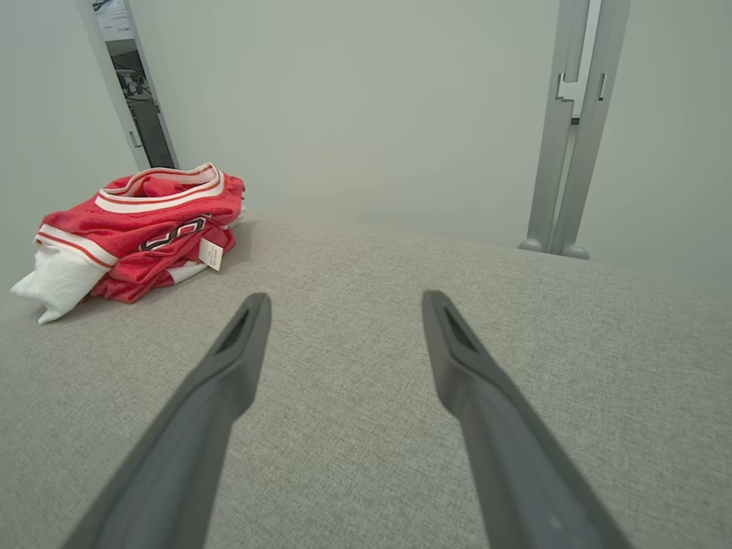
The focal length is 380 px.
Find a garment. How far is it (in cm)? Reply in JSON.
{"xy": [117, 245], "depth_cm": 36.0}
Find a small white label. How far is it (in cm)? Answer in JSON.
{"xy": [212, 252], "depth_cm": 39.6}
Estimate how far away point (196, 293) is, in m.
0.38
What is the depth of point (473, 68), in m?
0.58
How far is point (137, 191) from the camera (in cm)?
45.4
